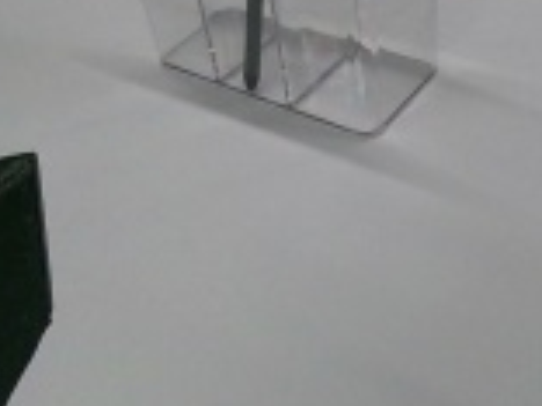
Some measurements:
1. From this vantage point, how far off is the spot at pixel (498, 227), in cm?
26.6 cm, roughly.
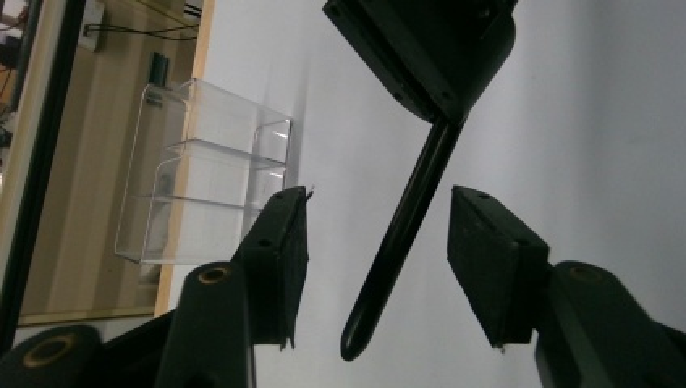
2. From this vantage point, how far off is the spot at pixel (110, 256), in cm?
127.5 cm, roughly.
